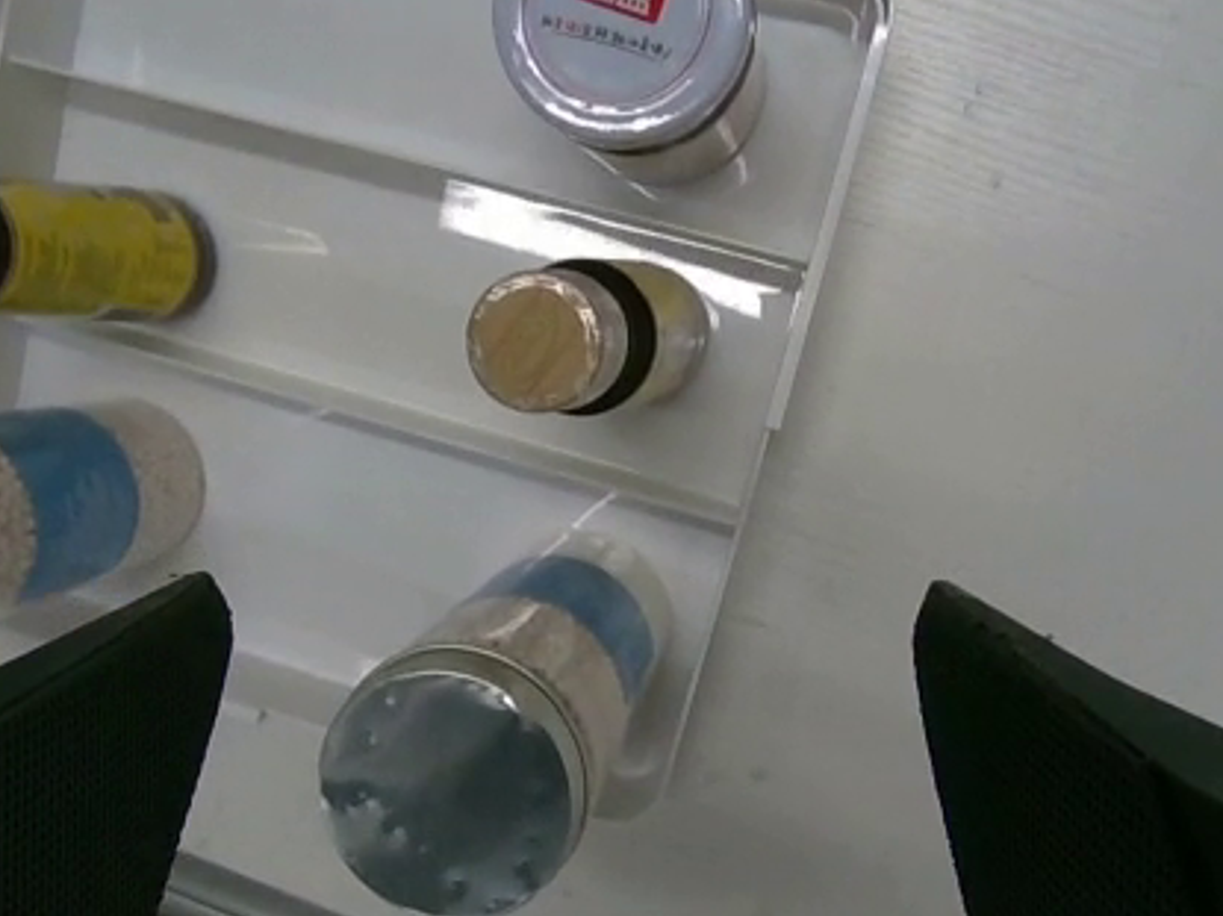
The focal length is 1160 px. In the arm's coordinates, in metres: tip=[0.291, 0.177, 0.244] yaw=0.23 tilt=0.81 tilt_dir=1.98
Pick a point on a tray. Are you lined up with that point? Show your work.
Tray: at (240, 22)
Spot straight below the gripper: (727, 458)
Error right in the picture ≈ -0.163 m
Error up in the picture ≈ 0.142 m
Picture right, in the arm's axes = (cos(yaw), sin(yaw)) = (cos(0.23), sin(0.23)) = (0.974, 0.228)
Picture up, in the arm's axes = (-sin(yaw), cos(yaw)) = (-0.228, 0.974)
Move = error right * picture right + error up * picture up = -0.163 * (0.974, 0.228) + 0.142 * (-0.228, 0.974) = (-0.191, 0.101) m
New position = tip + move = (0.291, 0.177) + (-0.191, 0.101) = (0.100, 0.278) m
Distance to move = sqrt((-0.191)^2 + 0.101^2) = 0.216 m
Lined up (within 0.02 m)? 0.216 >= 0.02, so no
